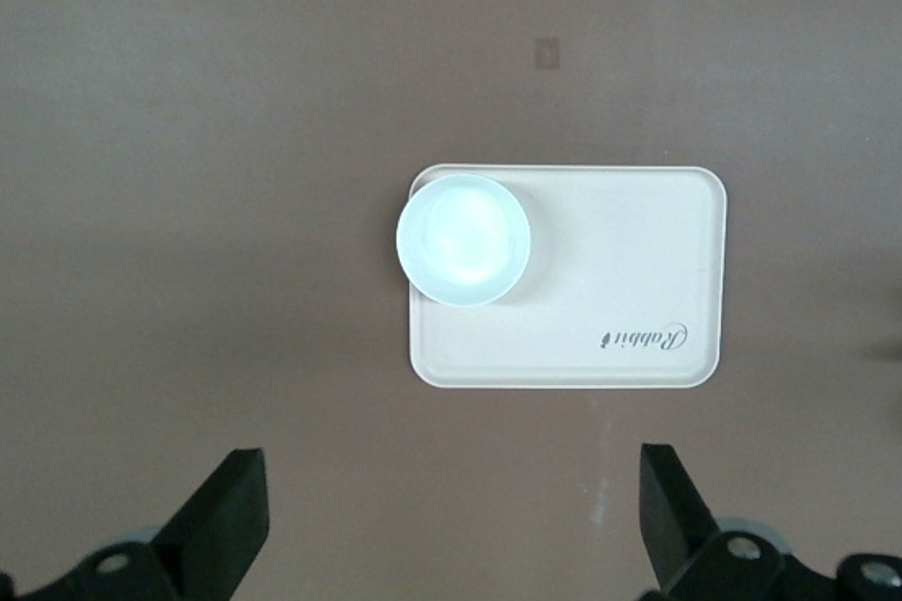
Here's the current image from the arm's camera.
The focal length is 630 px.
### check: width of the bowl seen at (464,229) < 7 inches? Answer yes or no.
Yes.

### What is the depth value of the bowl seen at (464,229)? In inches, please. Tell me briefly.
I'd say 23.5 inches.

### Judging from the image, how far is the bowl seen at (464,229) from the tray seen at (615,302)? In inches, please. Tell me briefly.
Close to 6.6 inches.

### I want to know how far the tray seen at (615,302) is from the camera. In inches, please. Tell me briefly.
Depth: 24.6 inches.

